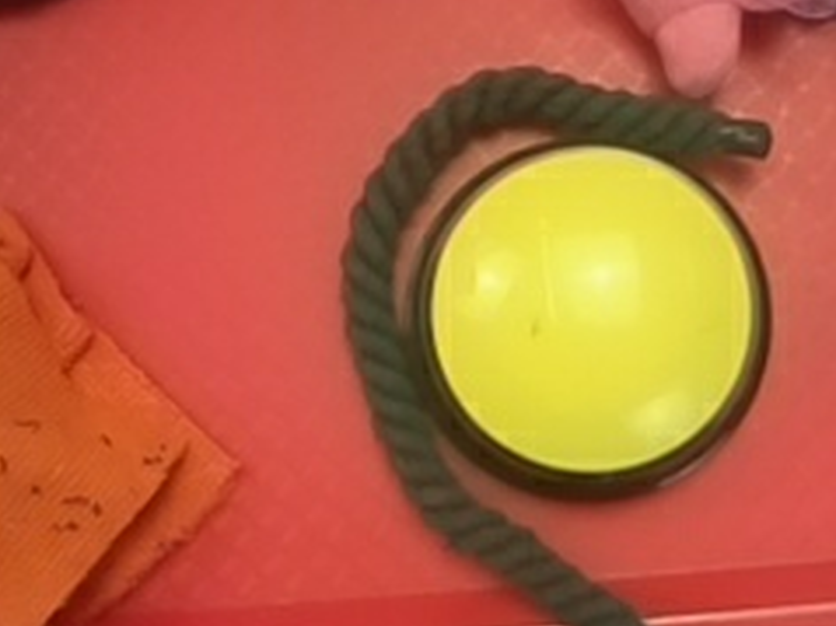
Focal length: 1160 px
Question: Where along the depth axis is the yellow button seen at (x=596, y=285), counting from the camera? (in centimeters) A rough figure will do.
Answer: 25

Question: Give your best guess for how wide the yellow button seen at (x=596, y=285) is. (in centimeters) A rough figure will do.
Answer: 7

